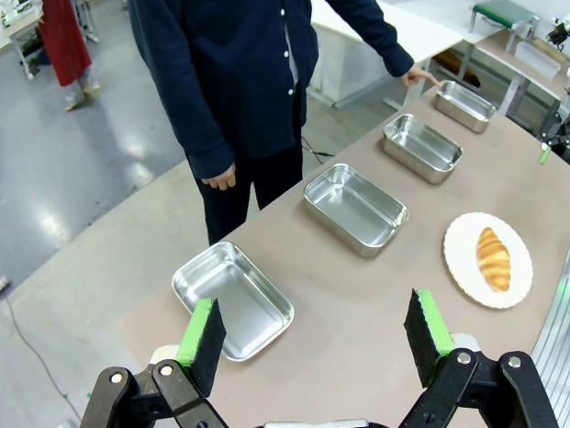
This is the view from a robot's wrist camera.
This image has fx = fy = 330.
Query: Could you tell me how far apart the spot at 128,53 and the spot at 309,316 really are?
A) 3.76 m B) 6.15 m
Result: A
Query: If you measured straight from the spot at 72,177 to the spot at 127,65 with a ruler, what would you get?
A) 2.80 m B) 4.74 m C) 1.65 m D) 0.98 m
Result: C
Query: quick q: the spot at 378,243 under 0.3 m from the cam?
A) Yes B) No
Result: B
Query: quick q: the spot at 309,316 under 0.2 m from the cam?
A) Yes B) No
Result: B
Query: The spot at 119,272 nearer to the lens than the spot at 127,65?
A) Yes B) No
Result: A
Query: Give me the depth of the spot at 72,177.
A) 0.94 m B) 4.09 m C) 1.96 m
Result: C
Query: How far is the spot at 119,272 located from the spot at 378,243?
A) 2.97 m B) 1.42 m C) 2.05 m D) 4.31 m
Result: B
